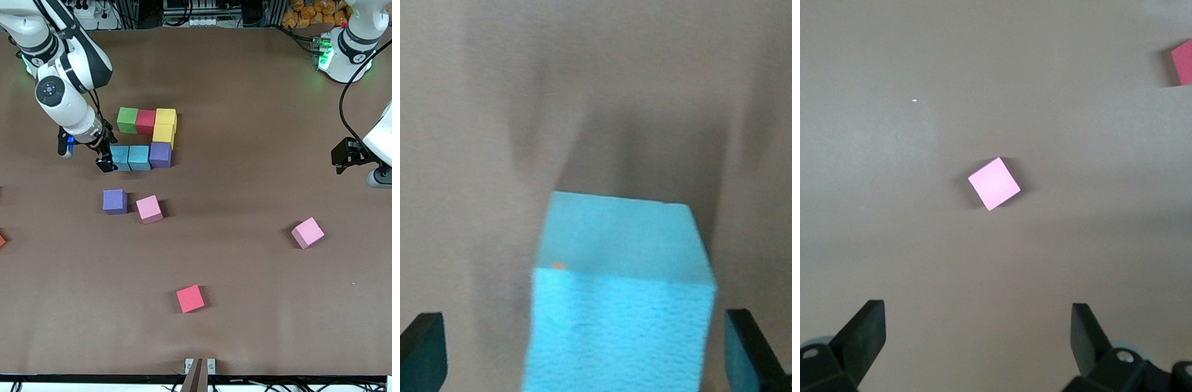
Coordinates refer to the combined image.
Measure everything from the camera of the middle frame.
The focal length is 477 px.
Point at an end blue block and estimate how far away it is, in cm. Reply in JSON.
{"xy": [619, 291], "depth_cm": 13.8}
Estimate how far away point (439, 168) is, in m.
0.199
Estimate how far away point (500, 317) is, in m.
0.214
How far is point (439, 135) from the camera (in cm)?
19.5
